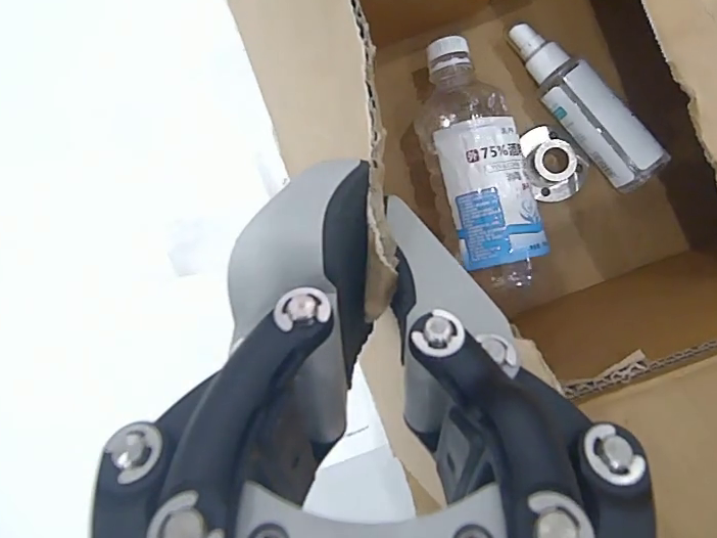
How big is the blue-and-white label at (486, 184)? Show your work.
Physical size ≈ 9.3 cm
Endpoints: (470, 121), (507, 263)
Apparent size = √((507 − 470)² + (263 − 121)²) = 147 px
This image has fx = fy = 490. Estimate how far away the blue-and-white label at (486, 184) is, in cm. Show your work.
Depth = focal length × physical size / apparent size = 490 × 9.3 / 147 = 31.0 cm
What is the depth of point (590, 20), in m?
0.366
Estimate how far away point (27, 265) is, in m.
0.407
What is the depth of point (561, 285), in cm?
36.1
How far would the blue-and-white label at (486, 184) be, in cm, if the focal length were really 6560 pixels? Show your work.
Depth = focal length × physical size / apparent size = 6560 × 9.3 / 147 = 415.0 cm
